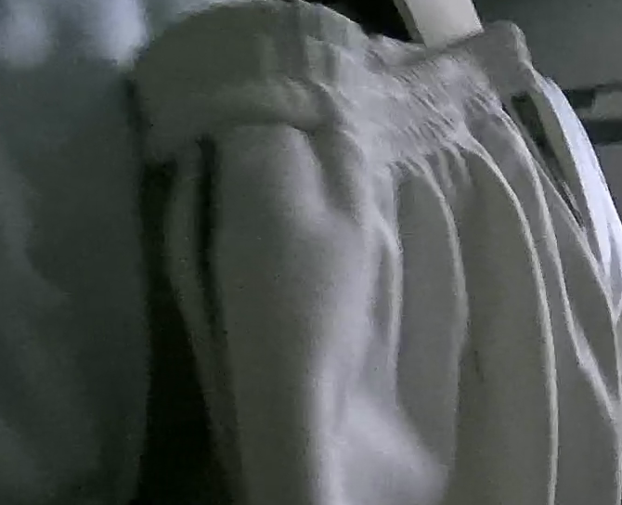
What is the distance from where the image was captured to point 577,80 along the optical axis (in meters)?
1.701

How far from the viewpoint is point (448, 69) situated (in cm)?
37.4

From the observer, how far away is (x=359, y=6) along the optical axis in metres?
1.057

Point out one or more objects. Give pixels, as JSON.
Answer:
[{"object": "white track pants", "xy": [397, 306]}, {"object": "gathered elastic waistband", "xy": [297, 70]}]

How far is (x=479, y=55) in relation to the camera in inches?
16.88

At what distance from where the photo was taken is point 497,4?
1.760 m
